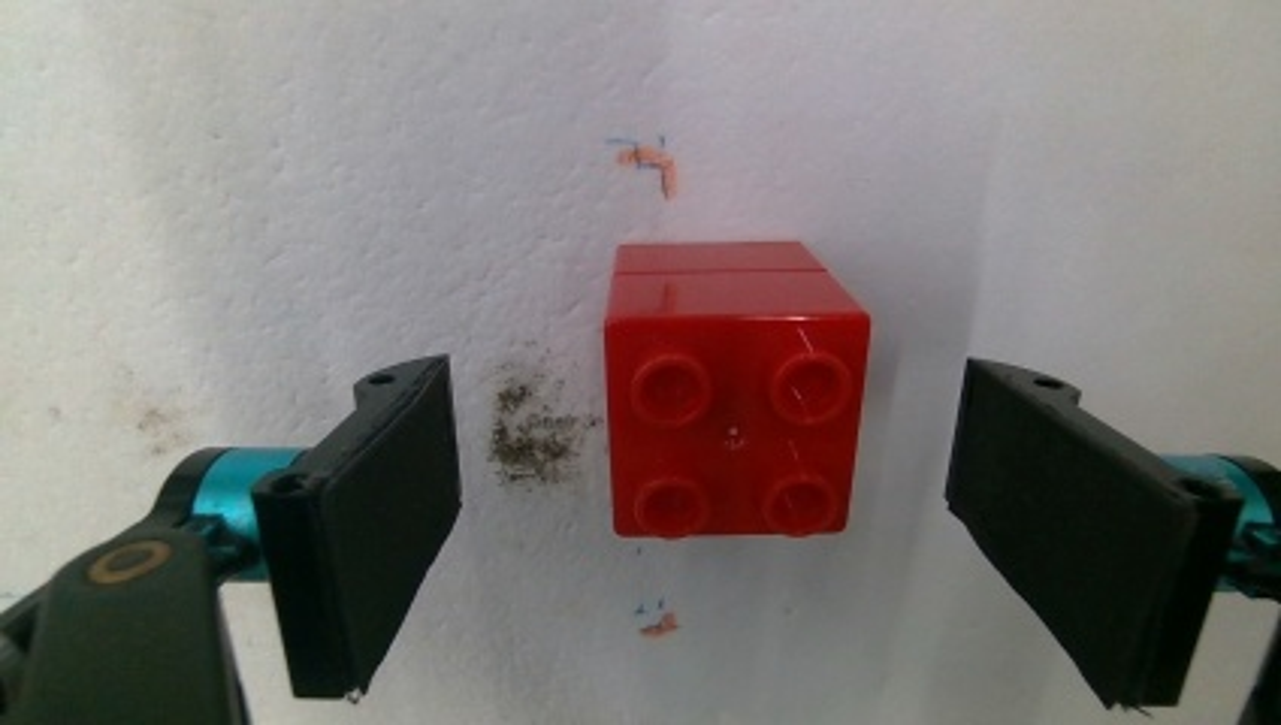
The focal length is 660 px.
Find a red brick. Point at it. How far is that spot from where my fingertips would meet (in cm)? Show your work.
Where the fingertips would meet: pixel (700, 400), depth ≈ 11.2 cm
Red brick: pixel (732, 409), depth ≈ 7.7 cm
Forward = object depth - fingertip depth = 7.7 - 11.2 = -3.5 cm
Right of the fingertips ≈ 0.0 cm
Down from the fingertips ≈ -0.1 cm
Distance = √(forward² + right² + down²) = √((-3.5)² + 0.0² + (-0.1)²) = 3.5 cm
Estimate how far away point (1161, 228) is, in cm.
11.0
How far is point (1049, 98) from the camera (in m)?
0.103
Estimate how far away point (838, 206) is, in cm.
10.9
